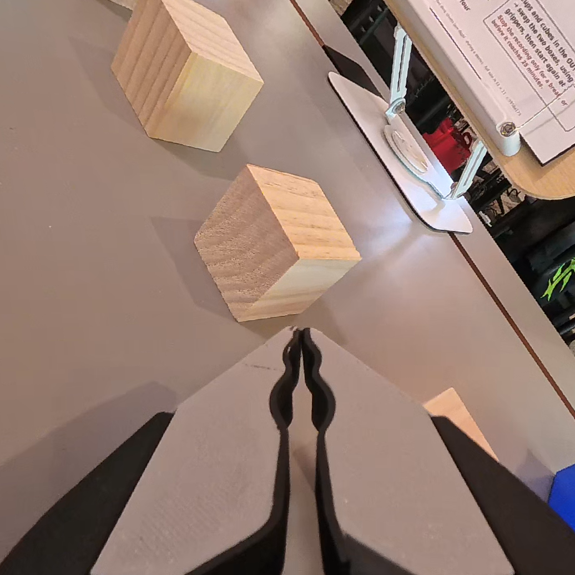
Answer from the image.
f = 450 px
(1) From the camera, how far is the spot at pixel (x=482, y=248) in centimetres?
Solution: 59.8 centimeters
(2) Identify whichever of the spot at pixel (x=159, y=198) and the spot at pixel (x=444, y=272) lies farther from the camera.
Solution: The spot at pixel (x=444, y=272)
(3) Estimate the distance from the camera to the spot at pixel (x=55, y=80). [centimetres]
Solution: 24.7 centimeters
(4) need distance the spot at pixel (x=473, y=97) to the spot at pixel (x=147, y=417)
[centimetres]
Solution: 39.5 centimeters
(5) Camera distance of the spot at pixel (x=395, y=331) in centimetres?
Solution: 31.5 centimeters
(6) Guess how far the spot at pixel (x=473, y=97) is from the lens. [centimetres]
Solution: 42.0 centimeters
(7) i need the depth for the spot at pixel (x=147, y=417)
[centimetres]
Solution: 15.8 centimeters
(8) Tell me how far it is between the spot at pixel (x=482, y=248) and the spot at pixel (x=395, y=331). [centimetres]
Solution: 34.3 centimeters
